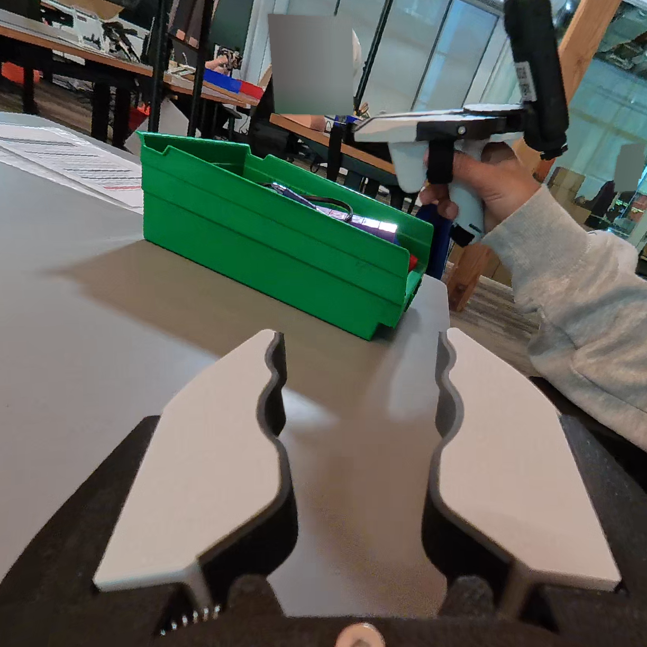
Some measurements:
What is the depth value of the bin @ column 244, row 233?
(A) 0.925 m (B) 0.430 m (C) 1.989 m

B

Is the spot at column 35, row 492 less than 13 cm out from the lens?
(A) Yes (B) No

B

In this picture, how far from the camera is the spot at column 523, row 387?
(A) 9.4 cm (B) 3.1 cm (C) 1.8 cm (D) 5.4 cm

A

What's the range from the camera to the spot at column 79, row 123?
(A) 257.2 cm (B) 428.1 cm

B

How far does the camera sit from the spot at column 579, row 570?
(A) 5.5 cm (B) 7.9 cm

A

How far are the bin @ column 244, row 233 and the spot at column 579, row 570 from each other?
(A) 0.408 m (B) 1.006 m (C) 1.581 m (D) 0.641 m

A

